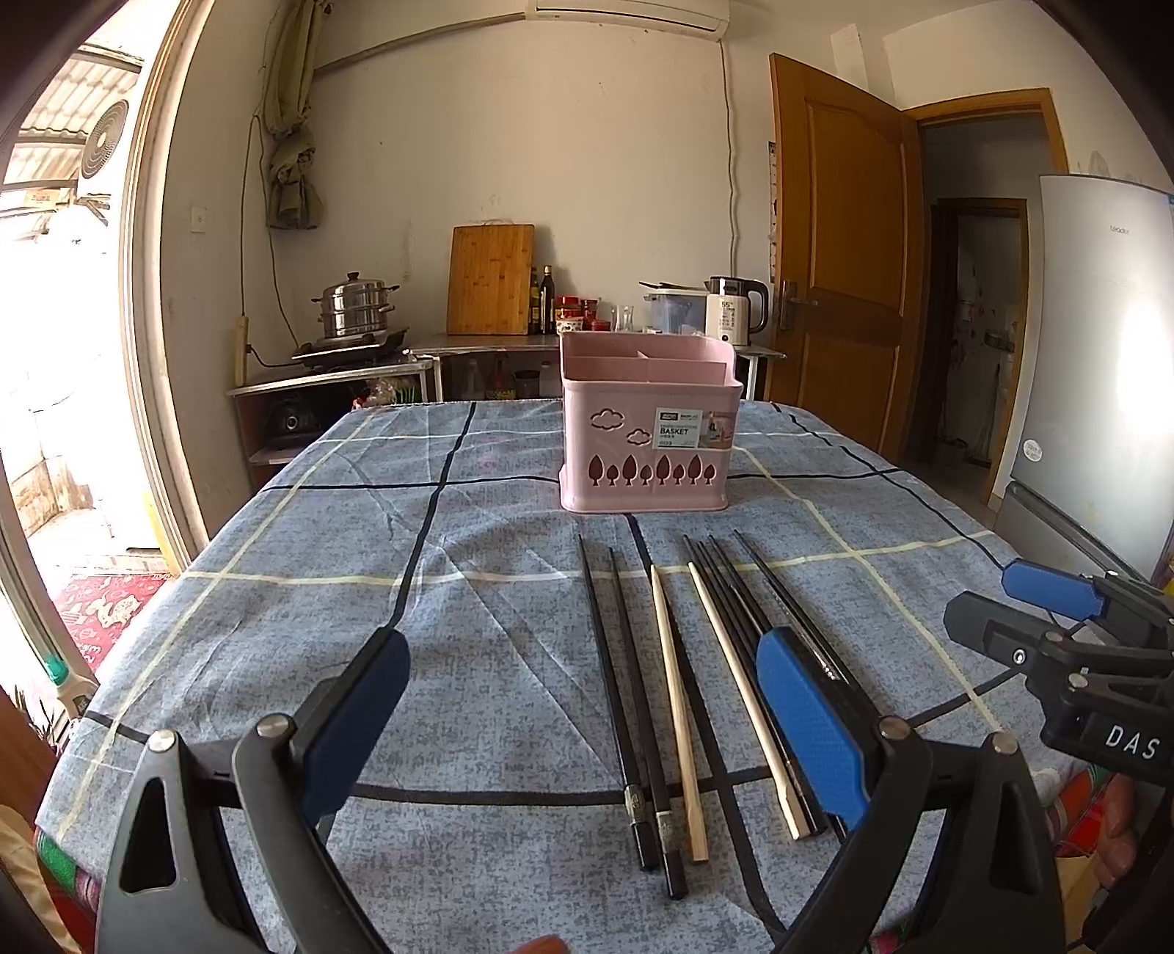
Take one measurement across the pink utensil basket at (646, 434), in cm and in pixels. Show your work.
True span ≈ 13.9 cm
Edge pixels: (563, 422), (735, 422)
Span in pixels = 735 - 563 = 172 px
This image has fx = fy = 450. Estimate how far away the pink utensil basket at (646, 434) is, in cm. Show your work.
Depth = focal length · true span / span in pixels = 450 · 13.9 / 172 = 36.4 cm
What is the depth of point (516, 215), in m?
1.440
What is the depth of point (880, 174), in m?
1.109
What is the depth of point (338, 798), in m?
0.062
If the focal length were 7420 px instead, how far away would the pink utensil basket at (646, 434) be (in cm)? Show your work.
Depth = focal length · true span / span in pixels = 7420 · 13.9 / 172 = 599.6 cm
